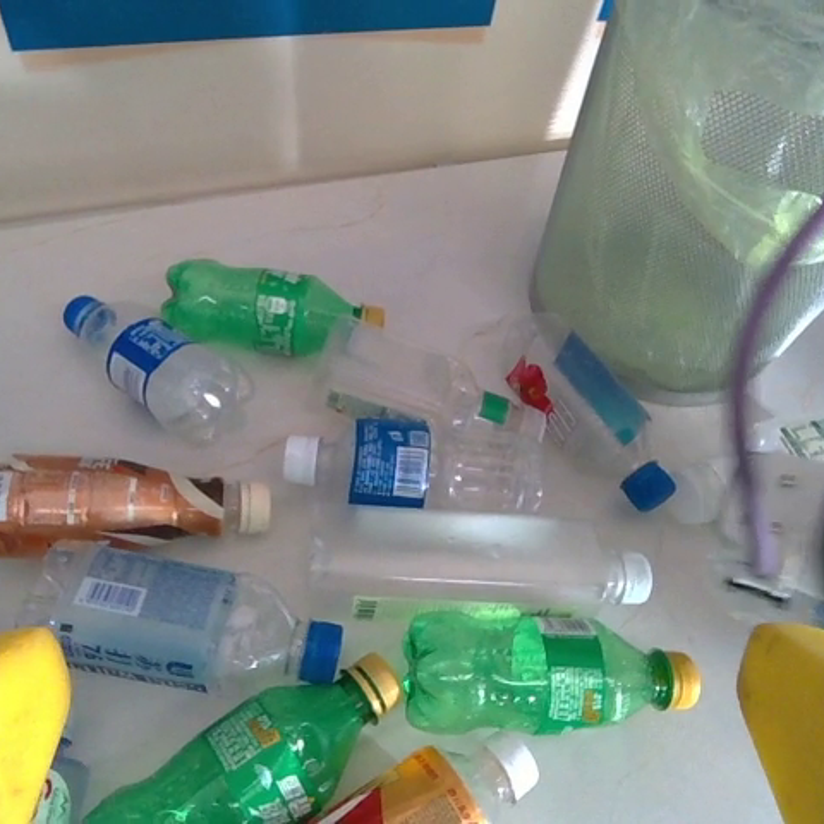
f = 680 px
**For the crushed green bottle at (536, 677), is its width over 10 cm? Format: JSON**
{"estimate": false}

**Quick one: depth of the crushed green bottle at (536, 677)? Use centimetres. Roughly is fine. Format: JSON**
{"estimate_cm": 34}

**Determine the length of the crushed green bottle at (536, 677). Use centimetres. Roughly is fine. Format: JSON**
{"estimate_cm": 16}

